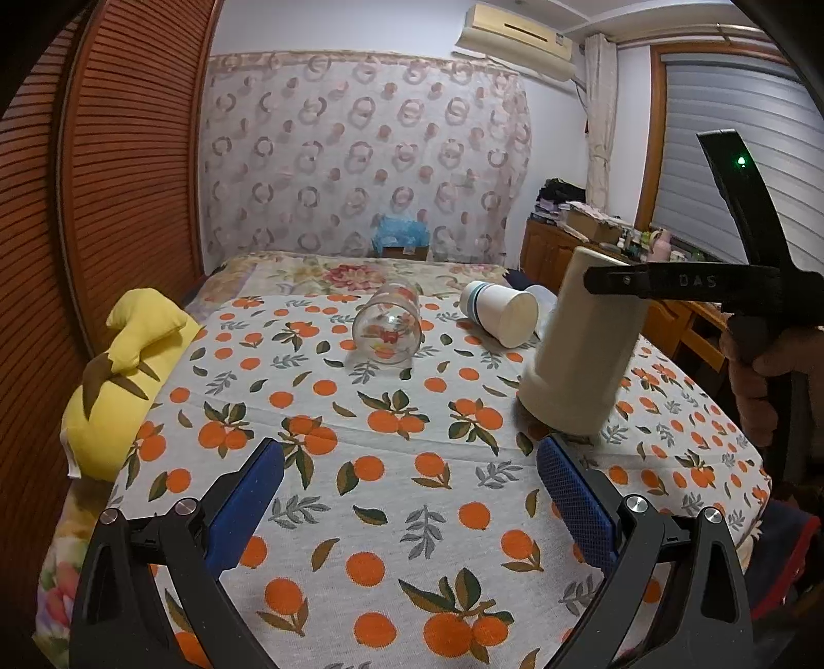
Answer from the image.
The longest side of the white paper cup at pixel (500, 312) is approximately 10cm.
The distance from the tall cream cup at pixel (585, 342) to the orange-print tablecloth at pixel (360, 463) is 18cm.
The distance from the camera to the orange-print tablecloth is 21cm.
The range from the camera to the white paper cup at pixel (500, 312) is 34cm.
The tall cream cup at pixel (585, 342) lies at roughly 20cm from the camera.
